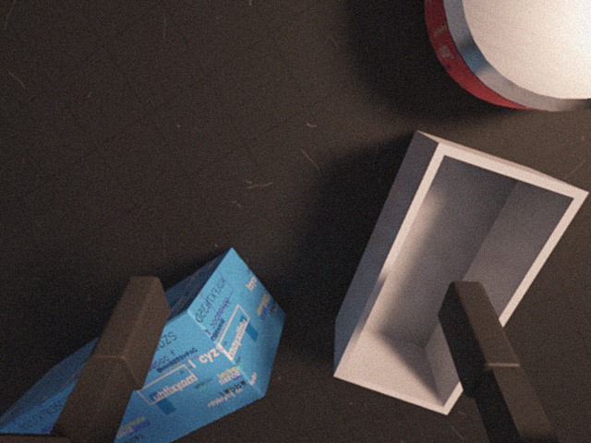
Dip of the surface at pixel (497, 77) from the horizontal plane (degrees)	44
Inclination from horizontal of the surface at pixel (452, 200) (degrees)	0
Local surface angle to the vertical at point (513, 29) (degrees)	90
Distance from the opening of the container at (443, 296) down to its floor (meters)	0.037
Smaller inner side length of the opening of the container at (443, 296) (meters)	0.044
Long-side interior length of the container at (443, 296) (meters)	0.096
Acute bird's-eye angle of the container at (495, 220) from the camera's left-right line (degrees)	73
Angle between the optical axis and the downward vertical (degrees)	21
